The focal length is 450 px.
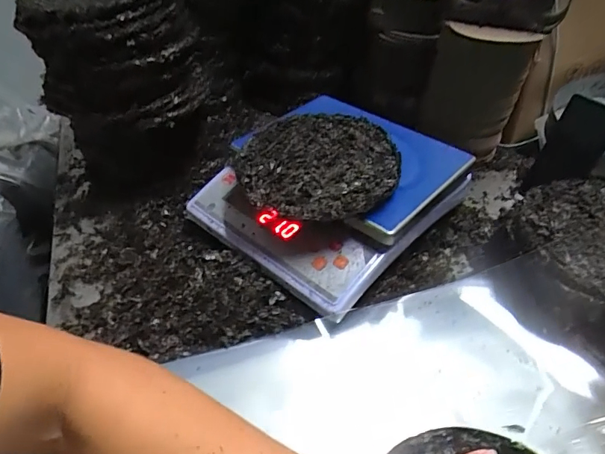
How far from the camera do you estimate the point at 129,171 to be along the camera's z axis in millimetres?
819

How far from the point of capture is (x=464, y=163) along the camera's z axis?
23.47 inches

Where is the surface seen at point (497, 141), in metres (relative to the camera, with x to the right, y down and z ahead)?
(0.335, -0.147, 0.779)

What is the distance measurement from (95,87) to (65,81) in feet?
0.155

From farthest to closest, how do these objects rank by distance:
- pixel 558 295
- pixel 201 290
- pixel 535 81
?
pixel 535 81
pixel 201 290
pixel 558 295

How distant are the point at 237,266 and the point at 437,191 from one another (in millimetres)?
264

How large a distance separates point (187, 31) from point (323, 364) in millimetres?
455

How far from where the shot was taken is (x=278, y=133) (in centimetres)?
60.3

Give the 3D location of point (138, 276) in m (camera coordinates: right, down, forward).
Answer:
(-0.214, 0.065, 0.592)

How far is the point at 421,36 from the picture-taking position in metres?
0.751

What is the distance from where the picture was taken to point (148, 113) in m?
0.614

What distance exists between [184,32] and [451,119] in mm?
438

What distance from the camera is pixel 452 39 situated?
0.666 m

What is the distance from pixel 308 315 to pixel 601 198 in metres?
0.384

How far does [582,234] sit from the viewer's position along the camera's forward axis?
506 mm

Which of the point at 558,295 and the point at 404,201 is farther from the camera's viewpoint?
the point at 404,201

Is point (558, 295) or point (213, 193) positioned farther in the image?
point (213, 193)

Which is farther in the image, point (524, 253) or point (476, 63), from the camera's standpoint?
point (476, 63)

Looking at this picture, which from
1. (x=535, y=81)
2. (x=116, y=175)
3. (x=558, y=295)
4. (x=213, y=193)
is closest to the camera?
(x=558, y=295)

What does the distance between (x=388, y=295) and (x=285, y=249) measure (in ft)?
0.453

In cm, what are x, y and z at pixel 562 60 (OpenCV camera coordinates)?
(40.7, -26.0, 71.0)

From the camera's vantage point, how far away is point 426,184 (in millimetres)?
574

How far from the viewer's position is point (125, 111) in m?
0.600
